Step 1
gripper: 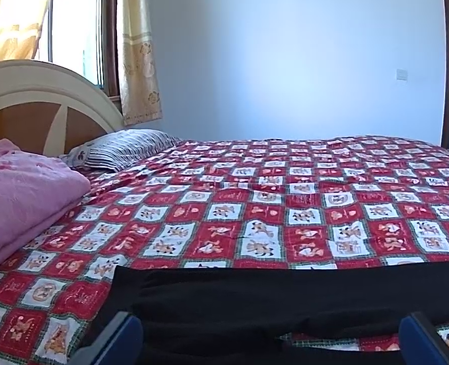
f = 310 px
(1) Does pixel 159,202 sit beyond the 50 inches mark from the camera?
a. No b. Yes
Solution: a
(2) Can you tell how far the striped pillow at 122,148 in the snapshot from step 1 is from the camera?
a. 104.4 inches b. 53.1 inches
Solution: b
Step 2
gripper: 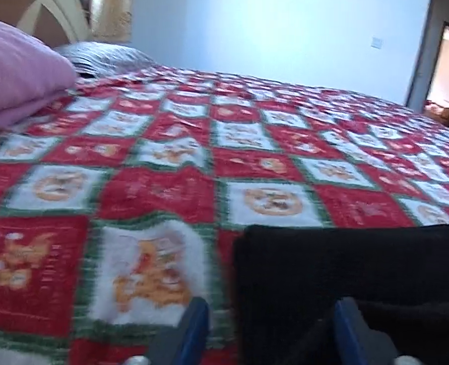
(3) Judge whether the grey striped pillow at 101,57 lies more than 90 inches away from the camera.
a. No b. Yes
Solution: a
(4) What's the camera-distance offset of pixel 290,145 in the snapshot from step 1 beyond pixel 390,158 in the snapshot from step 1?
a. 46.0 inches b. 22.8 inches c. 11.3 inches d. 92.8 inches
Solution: c
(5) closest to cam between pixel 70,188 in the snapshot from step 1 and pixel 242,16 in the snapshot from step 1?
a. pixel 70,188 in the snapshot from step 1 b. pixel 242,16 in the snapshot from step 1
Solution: a
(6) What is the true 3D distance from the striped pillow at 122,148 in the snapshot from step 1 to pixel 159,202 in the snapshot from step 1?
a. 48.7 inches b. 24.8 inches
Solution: b
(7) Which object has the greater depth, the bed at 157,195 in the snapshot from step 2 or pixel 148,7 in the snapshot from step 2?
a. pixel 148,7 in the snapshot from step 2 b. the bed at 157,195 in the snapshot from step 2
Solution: a
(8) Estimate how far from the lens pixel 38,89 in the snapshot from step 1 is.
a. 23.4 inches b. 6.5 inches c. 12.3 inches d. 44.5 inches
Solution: d
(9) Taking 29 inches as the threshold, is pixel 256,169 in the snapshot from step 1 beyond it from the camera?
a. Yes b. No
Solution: a
